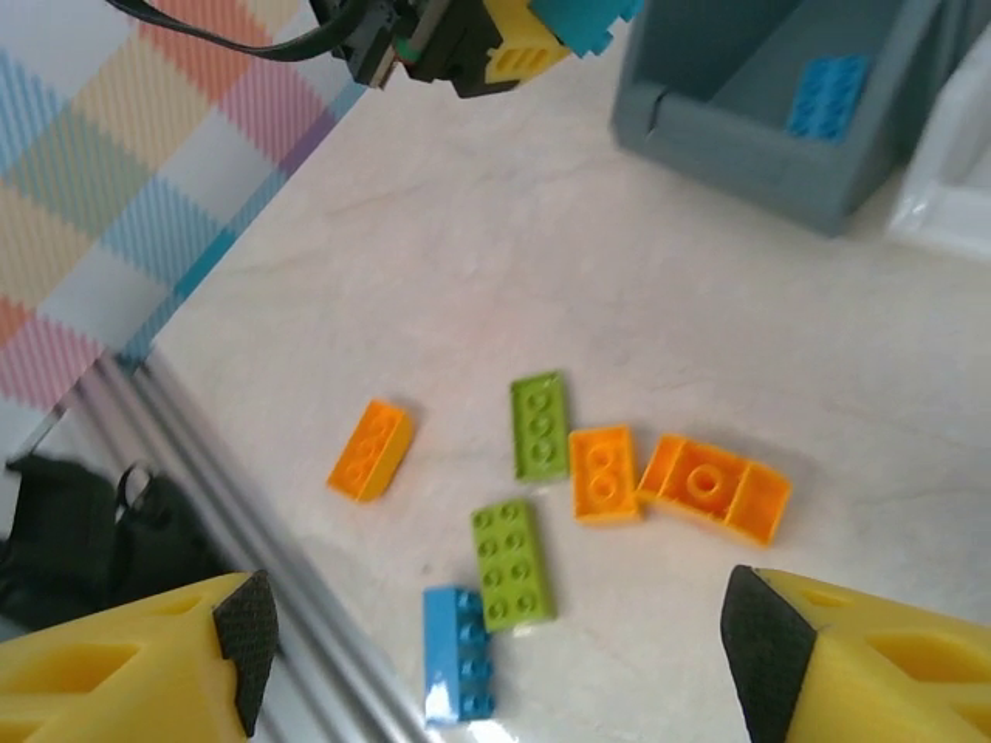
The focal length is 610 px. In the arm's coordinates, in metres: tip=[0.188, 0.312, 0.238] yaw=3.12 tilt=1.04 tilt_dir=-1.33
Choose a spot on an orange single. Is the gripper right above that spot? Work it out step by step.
Orange single: at (369, 449)
Spot straight below the gripper: (705, 681)
Offset right in the picture ~ -0.184 m
Offset up in the picture ~ 0.140 m
Picture right, in the arm's axes = (cos(yaw), sin(yaw)) = (cos(3.12), sin(3.12)) = (-1.000, 0.022)
Picture up, in the arm's axes = (-sin(yaw), cos(yaw)) = (-0.022, -1.000)
Move = offset right * picture right + offset up * picture up = -0.184 * (-1.000, 0.022) + 0.140 * (-0.022, -1.000) = (0.181, -0.144) m
Goal = tip + move = (0.188, 0.312) + (0.181, -0.144) = (0.369, 0.168) m
Length of the move = sqrt(0.181**2 + (-0.144)**2) = 0.231 m
Lined up (within 0.02 m)? 0.231 >= 0.02, so no
